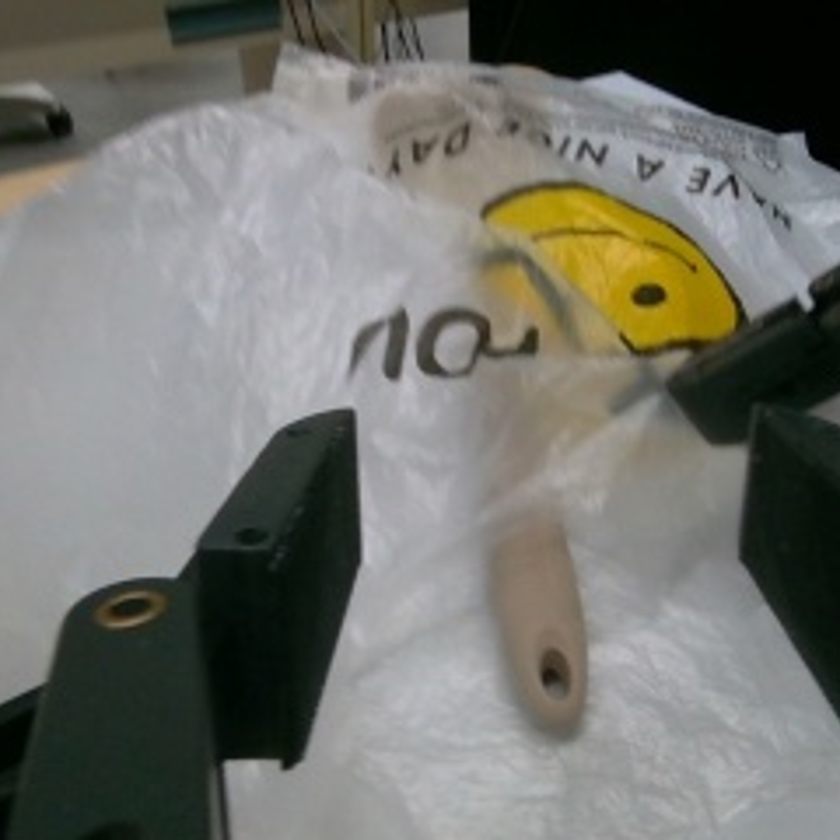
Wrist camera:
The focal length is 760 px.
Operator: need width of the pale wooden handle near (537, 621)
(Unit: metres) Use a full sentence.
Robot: The pale wooden handle near (537, 621) has a width of 0.023 m.
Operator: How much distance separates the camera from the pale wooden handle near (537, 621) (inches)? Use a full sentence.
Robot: The pale wooden handle near (537, 621) lies at roughly 8.0 in from the camera.
